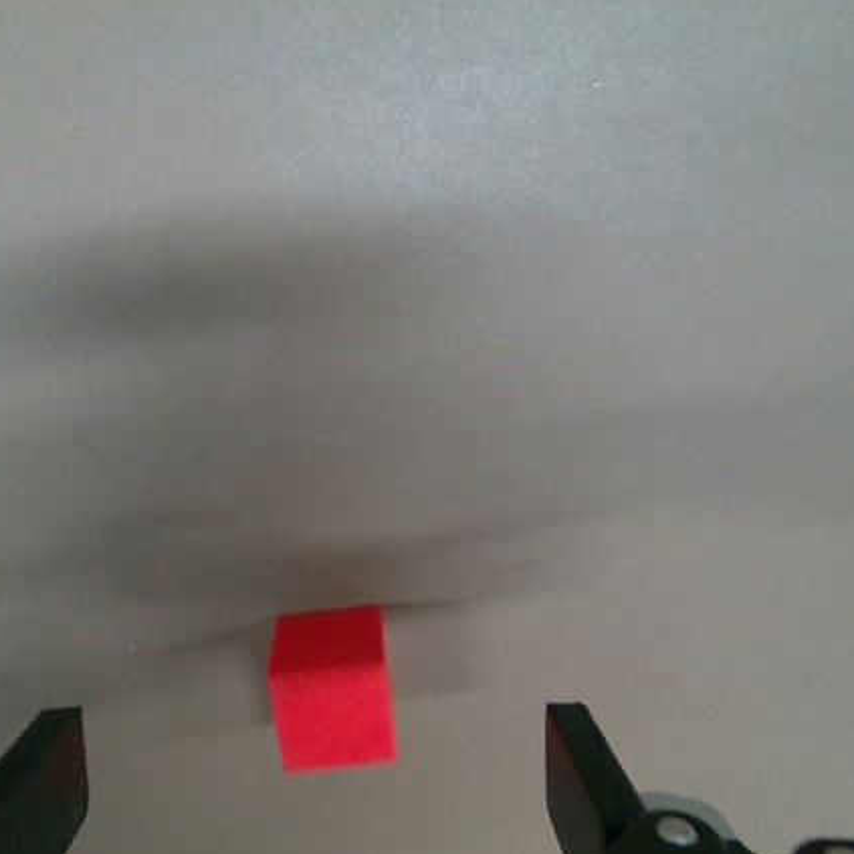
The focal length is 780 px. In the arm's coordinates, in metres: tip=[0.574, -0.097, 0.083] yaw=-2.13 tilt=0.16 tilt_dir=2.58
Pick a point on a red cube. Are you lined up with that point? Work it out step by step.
Red cube: at (330, 689)
Spot straight below the gripper: (330, 542)
Offset right in the picture ≈ 0.000 m
Offset up in the picture ≈ -0.032 m
Picture right, in the arm's axes = (cos(yaw), sin(yaw)) = (cos(-2.13), sin(-2.13)) = (-0.531, -0.848)
Picture up, in the arm's axes = (-sin(yaw), cos(yaw)) = (0.848, -0.531)
Move = offset right × picture right + offset up × picture up = 0.000 × (-0.531, -0.848) + (-0.032) × (0.848, -0.531) = (-0.027, 0.017) m
Target = tip + move = (0.574, -0.097) + (-0.027, 0.017) = (0.547, -0.080) m
Distance to move = √((-0.027)² + 0.017²) = 0.032 m
Lined up (within 0.02 m)? 0.032 ≥ 0.02, so no
